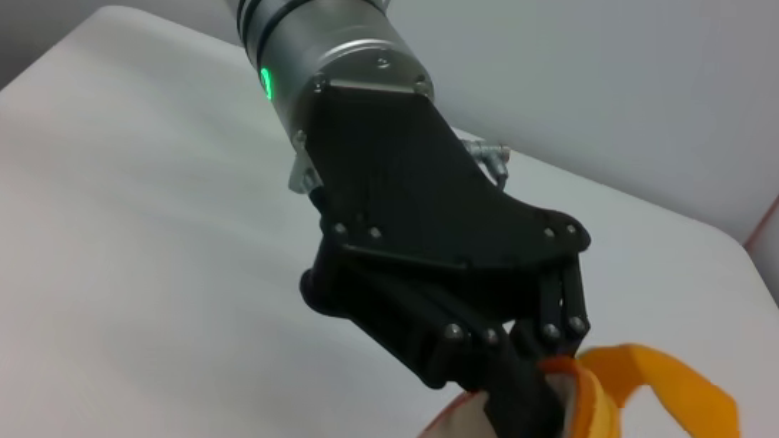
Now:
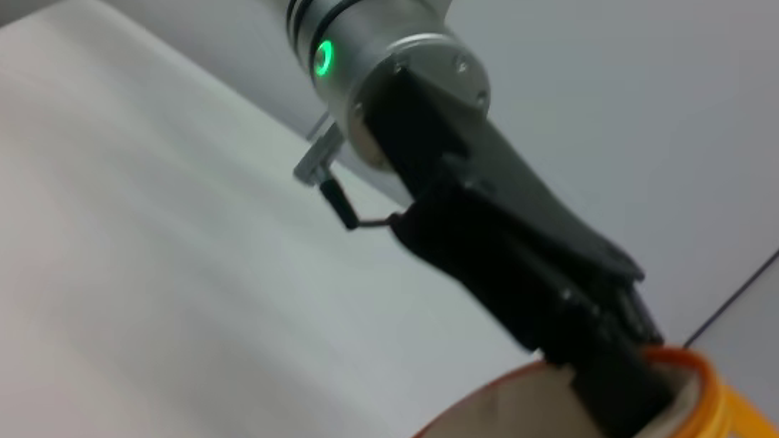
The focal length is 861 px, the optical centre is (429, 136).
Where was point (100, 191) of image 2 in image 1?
[142, 202]
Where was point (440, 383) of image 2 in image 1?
hidden
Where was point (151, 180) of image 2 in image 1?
[192, 176]
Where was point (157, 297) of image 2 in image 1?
[207, 290]
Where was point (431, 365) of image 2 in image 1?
hidden
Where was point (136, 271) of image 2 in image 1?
[184, 270]
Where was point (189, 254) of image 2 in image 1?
[235, 240]
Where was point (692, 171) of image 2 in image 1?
[745, 28]
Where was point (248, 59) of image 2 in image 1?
hidden
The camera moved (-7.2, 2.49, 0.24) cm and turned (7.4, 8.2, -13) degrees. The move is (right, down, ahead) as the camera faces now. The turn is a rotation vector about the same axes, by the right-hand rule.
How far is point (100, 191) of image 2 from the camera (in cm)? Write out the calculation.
Match in image 1: (142, 202)
Lens distortion: small
With the camera's turn undone = (142, 202) rotated by (-7.4, -8.2, 13) degrees = (-29, 236)
Parallax in x = -29 - 100 = -129 px
Pixels from centre = -29 - 429 = -458 px
Depth = (focal length * move right - pixels from centre * move ahead) / parallax = (861 * (-7.2) - (-458) * 0.24) / (-129) = (-6199.2 - (-109.92)) / (-129) = -6089.28 / (-129) = 47.2 cm
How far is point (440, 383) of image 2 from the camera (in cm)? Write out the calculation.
Match in image 1: hidden, so can't triangulate
Depth by eye: about 54.6 cm
